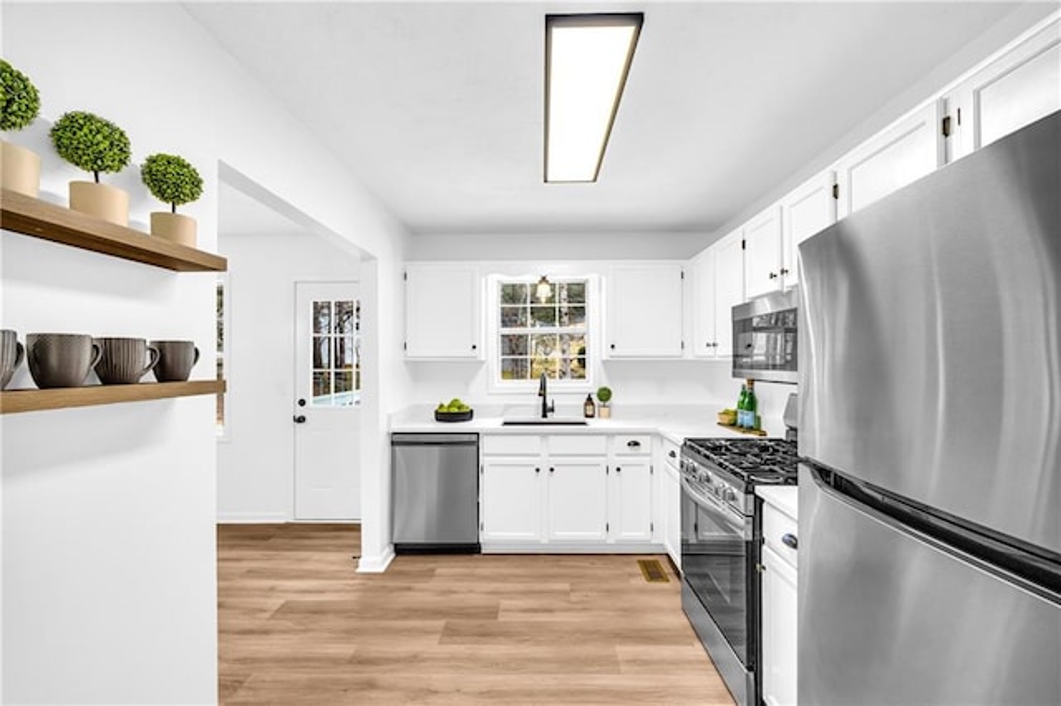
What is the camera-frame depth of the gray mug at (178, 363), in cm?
147.7
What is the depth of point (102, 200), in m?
1.245
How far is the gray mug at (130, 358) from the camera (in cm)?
129.7
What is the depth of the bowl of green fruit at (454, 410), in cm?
429.7
